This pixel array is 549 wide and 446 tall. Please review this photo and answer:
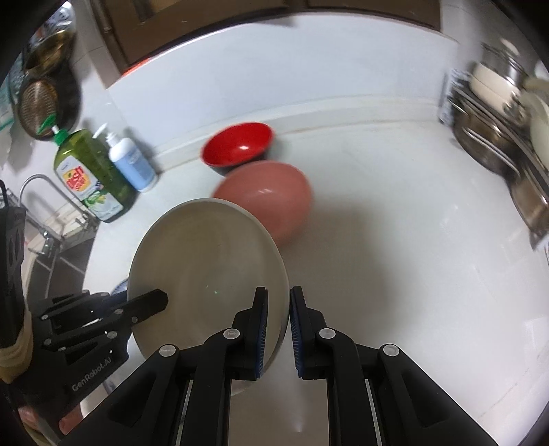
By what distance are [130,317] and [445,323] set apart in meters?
0.30

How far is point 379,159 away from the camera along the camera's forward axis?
0.32m

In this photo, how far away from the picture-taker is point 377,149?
0.33 metres

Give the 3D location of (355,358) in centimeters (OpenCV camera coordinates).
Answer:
(2.7, 4.2, 6.1)

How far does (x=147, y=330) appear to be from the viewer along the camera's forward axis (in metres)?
0.12

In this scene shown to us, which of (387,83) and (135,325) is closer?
(135,325)

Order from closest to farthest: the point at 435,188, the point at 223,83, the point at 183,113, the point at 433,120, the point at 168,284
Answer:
the point at 168,284 → the point at 435,188 → the point at 223,83 → the point at 183,113 → the point at 433,120

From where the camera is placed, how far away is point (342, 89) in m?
0.33

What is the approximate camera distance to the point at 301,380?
7.05 inches

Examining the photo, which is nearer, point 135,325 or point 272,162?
point 135,325

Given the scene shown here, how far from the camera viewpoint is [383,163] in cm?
31.0

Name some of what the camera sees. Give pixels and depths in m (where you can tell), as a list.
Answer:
- white-blue pump bottle (132,163): 0.325 m
- bowl (206,261): 0.157 m
- green detergent bottle (89,172)
- tap (61,190)

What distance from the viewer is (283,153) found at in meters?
0.36

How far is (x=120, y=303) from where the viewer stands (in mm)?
112

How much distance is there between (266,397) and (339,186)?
0.29 metres

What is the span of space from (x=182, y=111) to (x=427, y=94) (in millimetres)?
541

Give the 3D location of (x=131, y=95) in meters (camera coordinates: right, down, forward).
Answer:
(-0.275, -0.266, 0.261)

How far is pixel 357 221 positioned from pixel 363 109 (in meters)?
0.27
